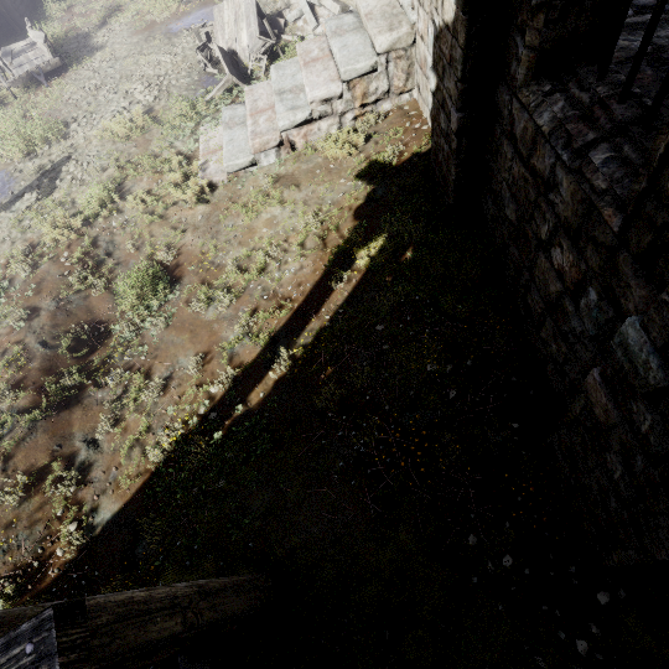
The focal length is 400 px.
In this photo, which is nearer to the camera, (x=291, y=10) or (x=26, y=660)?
(x=26, y=660)

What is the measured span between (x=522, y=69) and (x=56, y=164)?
12.2 meters

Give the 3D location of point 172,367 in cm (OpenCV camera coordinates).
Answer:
(-297, 62, 715)

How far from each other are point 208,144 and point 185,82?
3.78 m

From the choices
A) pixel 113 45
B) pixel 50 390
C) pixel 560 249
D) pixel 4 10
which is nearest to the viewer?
pixel 560 249

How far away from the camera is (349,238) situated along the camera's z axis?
23.5 feet

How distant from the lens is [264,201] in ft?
28.4

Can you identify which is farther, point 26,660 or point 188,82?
point 188,82

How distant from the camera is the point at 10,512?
19.0 ft

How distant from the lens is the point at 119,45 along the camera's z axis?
49.4ft

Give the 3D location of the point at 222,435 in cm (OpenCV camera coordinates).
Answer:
(-175, 158, 600)

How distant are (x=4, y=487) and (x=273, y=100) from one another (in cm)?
939

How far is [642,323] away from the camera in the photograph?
8.10 ft

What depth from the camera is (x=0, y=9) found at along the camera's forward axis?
17.6m

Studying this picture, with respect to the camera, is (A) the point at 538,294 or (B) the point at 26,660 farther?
(A) the point at 538,294

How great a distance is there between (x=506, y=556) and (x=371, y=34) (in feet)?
29.9

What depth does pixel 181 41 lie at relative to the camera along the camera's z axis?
1403 cm

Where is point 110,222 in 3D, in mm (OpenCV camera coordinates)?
(-5351, -2635, 9487)

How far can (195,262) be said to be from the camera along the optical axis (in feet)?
27.7

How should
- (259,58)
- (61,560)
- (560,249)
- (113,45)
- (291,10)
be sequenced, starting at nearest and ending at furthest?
(560,249) < (61,560) < (259,58) < (291,10) < (113,45)

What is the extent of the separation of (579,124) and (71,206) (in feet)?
35.6

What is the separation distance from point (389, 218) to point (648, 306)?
472 centimetres

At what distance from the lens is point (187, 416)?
6.19 metres
